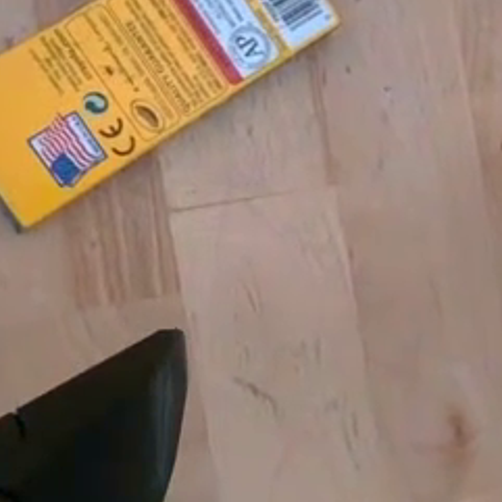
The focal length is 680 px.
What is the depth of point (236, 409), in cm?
18.4
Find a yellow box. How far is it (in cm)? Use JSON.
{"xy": [132, 61], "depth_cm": 16.6}
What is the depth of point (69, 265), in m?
0.170
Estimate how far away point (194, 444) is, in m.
0.180
